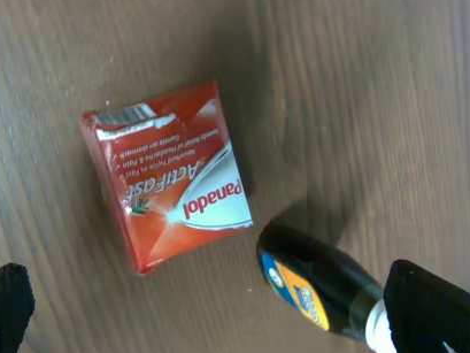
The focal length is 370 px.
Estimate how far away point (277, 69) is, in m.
0.25
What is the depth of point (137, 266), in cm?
19.3
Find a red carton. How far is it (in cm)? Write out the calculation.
Pixel: (159, 147)
Edges: (147, 100), (186, 249)
Span in the image = sqrt((186 - 147)**2 + (249 - 100)**2) = 154 px
Actual span ~ 8.2 cm
Depth = focal length * actual span / span in the image = 370 * 8.2 / 154 = 19.7 cm
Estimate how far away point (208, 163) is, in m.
0.20
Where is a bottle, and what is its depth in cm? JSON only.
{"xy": [320, 281], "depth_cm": 20.0}
